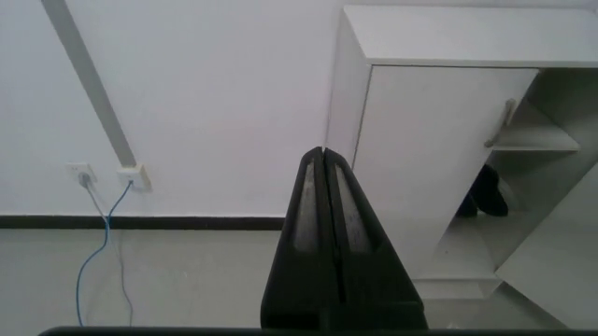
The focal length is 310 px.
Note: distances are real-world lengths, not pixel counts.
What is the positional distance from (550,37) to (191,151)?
0.842 meters

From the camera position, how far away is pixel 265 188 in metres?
1.011

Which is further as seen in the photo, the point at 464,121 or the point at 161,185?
the point at 161,185

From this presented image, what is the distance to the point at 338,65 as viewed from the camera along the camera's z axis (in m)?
0.661

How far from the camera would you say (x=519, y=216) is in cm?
81.1

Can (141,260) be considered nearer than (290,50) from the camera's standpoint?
No

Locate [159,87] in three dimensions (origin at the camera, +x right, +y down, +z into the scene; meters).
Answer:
(-0.340, -0.209, 0.752)

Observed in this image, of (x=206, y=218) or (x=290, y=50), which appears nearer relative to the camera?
(x=290, y=50)

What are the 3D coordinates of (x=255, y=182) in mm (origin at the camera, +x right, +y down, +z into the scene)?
(-137, 34, 992)

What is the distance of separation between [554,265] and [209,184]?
96.5 cm

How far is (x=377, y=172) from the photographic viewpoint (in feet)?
1.833

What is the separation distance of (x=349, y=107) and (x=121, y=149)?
0.676m

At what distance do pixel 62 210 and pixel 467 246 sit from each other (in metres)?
1.379

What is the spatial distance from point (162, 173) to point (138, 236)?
1.093 ft

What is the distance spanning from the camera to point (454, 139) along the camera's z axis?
515mm

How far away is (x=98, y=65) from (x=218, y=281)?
2.335 feet

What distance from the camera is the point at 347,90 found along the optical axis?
22.00 inches

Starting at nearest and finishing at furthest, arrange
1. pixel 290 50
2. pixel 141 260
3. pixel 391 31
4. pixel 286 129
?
1. pixel 391 31
2. pixel 290 50
3. pixel 286 129
4. pixel 141 260

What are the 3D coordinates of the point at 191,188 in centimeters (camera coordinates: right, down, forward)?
(-34.9, 5.3, 100.3)

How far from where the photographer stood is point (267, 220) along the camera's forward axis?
111.9cm

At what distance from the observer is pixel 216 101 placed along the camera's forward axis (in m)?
0.783

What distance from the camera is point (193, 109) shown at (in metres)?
0.799

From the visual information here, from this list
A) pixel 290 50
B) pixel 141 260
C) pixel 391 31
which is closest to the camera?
pixel 391 31
